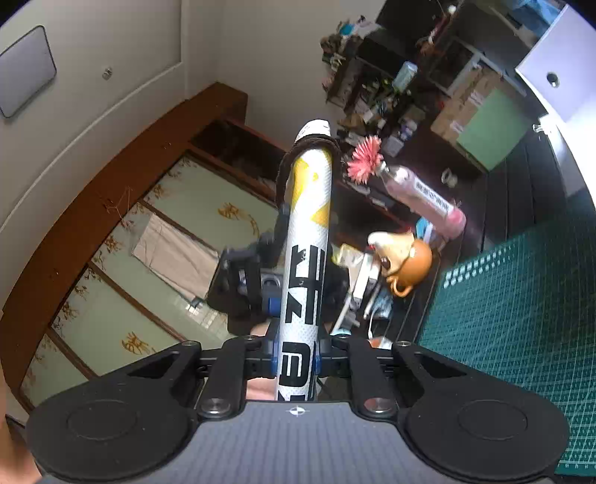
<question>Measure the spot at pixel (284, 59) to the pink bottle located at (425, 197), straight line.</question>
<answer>They're about 234.5 cm apart.</answer>
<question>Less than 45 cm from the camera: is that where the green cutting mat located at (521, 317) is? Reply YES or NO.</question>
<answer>YES</answer>
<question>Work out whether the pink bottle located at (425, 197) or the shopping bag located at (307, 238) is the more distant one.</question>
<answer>I'd go with the pink bottle.</answer>
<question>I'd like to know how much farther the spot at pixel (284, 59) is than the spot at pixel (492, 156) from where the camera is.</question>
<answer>By about 79.0 cm.</answer>
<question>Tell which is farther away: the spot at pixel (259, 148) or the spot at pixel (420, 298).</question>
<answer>I'd go with the spot at pixel (259, 148).</answer>
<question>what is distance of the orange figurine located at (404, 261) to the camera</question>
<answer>51.0 cm.</answer>
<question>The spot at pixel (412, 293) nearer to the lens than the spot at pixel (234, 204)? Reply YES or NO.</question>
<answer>YES</answer>
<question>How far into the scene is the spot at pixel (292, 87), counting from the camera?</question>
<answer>Roughly 226.4 cm from the viewpoint.</answer>
